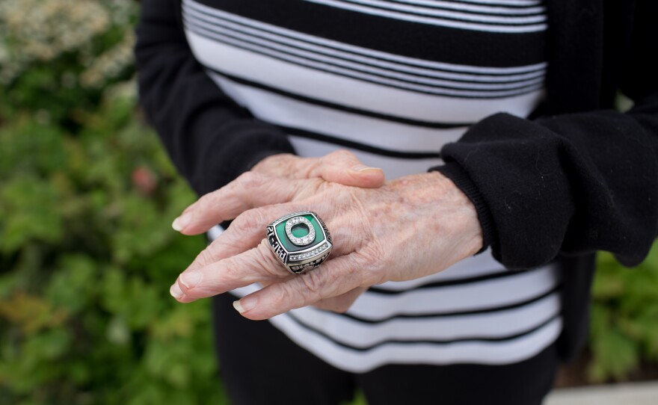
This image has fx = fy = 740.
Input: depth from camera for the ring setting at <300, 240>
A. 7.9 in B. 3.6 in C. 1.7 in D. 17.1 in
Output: D
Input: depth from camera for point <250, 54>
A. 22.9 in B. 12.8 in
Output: A
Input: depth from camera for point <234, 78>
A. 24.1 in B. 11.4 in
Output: A
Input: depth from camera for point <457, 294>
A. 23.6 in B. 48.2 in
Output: A
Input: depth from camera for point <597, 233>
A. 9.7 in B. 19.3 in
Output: B
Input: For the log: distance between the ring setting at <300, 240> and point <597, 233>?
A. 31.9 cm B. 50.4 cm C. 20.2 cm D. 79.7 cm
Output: C
